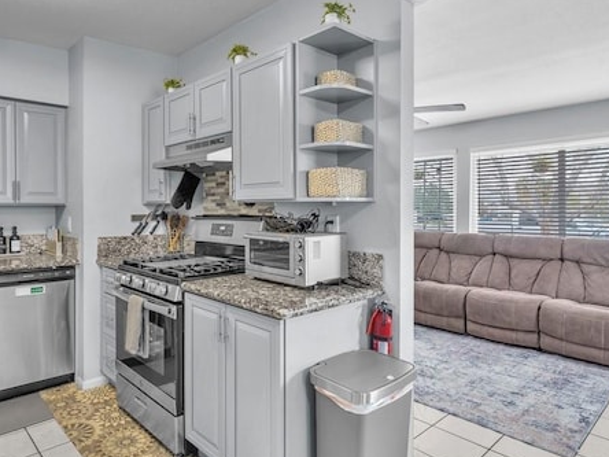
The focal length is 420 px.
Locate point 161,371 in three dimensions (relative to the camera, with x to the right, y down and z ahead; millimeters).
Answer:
(-840, 831, 2398)

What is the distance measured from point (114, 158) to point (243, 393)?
228 cm

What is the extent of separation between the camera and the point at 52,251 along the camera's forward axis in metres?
3.38

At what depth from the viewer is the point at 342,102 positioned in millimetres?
2343

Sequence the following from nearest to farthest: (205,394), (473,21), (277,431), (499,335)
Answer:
1. (277,431)
2. (205,394)
3. (473,21)
4. (499,335)

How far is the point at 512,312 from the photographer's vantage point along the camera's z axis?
456 cm

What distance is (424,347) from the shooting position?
14.7 feet

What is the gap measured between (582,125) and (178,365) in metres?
5.12

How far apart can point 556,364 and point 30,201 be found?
479 cm

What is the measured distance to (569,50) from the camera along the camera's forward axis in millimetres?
3551

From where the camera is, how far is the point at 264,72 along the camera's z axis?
2284 mm

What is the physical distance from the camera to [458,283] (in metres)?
5.51

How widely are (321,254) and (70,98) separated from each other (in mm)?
2689

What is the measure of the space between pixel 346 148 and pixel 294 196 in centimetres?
37

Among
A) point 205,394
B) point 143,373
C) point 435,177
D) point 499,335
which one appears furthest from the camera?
point 435,177

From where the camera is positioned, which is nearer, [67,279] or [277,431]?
[277,431]

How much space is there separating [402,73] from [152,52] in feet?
7.80

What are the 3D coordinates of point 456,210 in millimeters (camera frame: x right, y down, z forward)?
(2114, -261, 6338)

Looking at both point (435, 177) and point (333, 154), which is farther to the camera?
point (435, 177)

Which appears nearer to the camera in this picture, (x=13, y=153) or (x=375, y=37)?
(x=375, y=37)

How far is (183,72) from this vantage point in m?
3.60

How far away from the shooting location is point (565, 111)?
5.26m

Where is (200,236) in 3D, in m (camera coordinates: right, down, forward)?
(-0.83, 0.06, 3.27)
